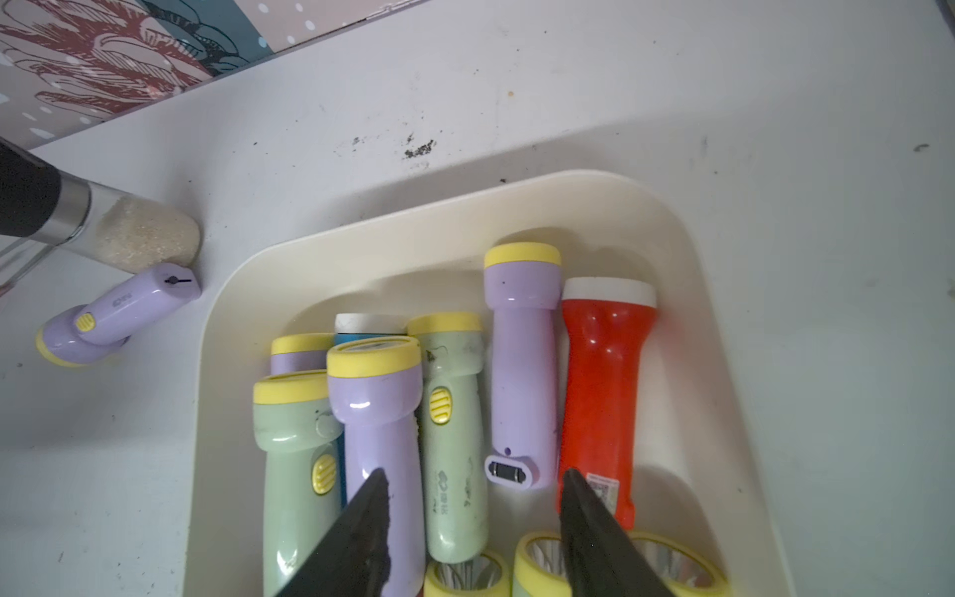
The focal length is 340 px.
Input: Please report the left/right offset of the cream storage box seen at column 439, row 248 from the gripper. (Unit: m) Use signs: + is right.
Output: -0.023
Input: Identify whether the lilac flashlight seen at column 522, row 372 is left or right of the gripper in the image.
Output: right
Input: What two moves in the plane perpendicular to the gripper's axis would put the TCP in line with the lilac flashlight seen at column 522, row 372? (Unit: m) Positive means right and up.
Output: [0.024, -0.027]
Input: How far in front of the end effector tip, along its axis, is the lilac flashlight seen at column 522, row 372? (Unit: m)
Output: 0.081
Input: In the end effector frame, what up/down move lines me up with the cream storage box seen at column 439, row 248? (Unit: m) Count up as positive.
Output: 0.020
